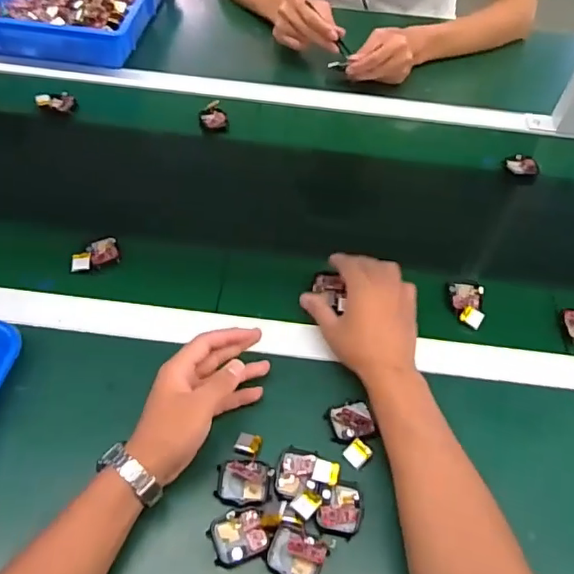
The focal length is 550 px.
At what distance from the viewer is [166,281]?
0.607m

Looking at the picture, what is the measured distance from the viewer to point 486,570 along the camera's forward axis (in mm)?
369

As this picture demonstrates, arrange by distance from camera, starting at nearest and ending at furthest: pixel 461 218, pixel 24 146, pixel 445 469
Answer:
1. pixel 445 469
2. pixel 24 146
3. pixel 461 218

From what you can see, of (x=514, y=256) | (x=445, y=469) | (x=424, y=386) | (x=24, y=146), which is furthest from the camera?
(x=514, y=256)

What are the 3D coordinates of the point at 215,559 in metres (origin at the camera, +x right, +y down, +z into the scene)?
(-0.057, 0.215, 0.431)

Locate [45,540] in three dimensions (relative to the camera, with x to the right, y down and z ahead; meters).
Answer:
(-0.174, 0.183, 0.392)

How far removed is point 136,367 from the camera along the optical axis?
21.51 inches

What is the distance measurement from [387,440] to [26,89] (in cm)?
67.5

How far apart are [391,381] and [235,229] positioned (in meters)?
0.281

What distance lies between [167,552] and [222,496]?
0.059 m

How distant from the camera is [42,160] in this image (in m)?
0.698

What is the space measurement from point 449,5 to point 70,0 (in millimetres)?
731

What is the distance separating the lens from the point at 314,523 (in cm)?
45.2

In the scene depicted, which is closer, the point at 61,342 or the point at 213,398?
the point at 213,398

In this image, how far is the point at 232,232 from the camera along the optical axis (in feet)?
2.139

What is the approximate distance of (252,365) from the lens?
0.510m

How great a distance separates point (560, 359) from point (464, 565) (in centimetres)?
29.8

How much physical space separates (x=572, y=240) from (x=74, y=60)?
79.8 centimetres

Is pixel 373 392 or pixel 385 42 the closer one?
pixel 373 392

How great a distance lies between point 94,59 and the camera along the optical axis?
83.1 cm

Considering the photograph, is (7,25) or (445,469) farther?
(7,25)

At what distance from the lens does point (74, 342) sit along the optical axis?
1.738ft

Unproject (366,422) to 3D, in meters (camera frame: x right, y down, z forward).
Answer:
(0.073, 0.124, 0.501)
